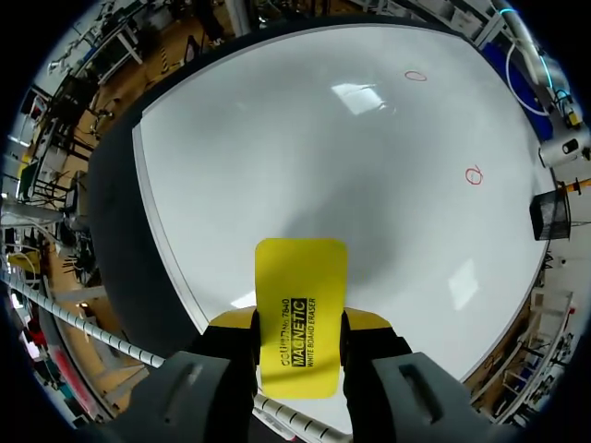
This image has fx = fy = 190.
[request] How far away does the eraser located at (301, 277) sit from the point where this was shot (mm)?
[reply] About 91 mm.
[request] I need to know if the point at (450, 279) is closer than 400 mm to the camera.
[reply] Yes.
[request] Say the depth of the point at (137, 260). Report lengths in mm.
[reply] About 160 mm.
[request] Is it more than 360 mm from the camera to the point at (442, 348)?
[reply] No.
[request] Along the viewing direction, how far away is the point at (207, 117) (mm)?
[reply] About 173 mm.
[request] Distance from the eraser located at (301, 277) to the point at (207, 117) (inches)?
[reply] About 7.7 in.
